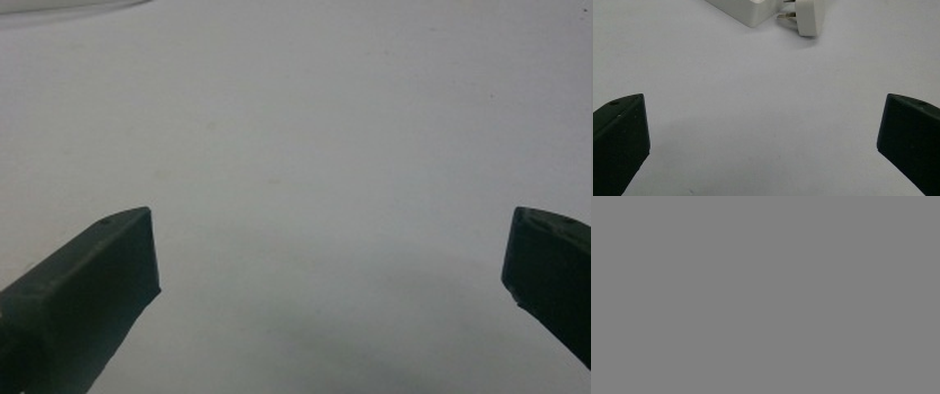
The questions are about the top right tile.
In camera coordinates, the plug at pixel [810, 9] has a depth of 199 millimetres.
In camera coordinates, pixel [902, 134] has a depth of 88 millimetres.
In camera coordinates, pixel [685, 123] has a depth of 141 millimetres.
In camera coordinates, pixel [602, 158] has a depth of 62 millimetres.
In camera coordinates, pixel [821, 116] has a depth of 170 millimetres.
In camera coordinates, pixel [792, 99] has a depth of 173 millimetres.
